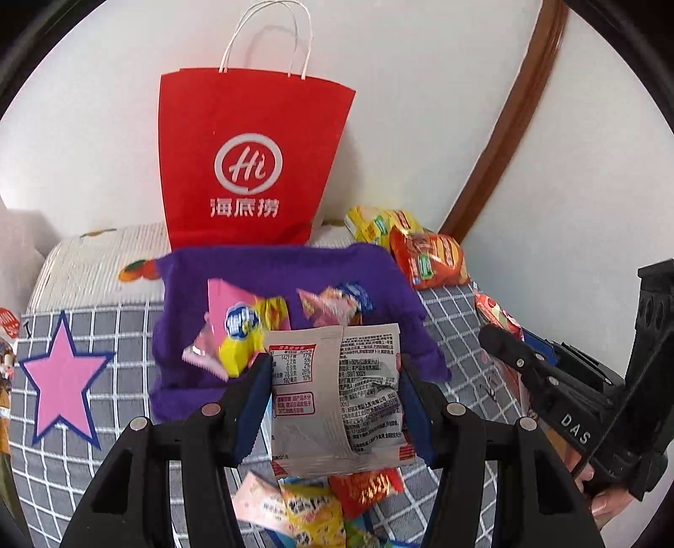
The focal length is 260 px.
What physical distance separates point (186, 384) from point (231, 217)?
0.741ft

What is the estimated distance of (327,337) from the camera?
0.12 metres

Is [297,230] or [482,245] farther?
[482,245]

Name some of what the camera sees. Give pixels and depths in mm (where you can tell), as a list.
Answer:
- crumpled white snack packet [338, 396]: 101 mm
- grid-patterned bed [104, 425]
- pink-and-yellow packet [236, 333]: 239 mm

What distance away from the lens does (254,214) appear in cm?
33.9

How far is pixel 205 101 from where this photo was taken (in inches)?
7.60

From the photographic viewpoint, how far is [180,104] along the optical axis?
182 mm

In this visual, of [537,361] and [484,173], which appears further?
[484,173]

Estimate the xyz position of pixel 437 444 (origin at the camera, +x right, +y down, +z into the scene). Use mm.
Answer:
(32, 46, 64)

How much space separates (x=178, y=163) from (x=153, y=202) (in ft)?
0.57

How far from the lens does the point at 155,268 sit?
1.056ft

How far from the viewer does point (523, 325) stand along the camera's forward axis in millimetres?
542

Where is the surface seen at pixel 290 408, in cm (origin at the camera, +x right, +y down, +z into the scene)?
(-1.8, 4.9, 10.2)

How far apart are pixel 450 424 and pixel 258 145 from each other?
0.31 m

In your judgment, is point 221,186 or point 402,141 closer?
point 221,186

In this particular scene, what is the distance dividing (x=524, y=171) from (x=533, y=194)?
0.07 m

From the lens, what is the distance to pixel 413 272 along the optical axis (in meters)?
0.42

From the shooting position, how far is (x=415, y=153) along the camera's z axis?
0.48 meters
